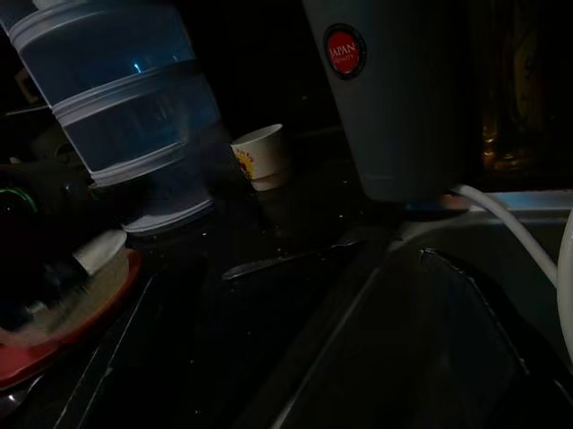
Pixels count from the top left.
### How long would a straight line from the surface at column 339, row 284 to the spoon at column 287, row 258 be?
Looks like 0.061 m.

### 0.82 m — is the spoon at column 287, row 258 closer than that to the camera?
yes

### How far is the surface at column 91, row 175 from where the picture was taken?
It's 0.542 m away.

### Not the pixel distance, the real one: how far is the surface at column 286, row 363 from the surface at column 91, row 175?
0.450 m

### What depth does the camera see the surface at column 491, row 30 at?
Somewhere near 0.295 m.

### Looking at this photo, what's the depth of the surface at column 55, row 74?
Looks like 0.479 m.

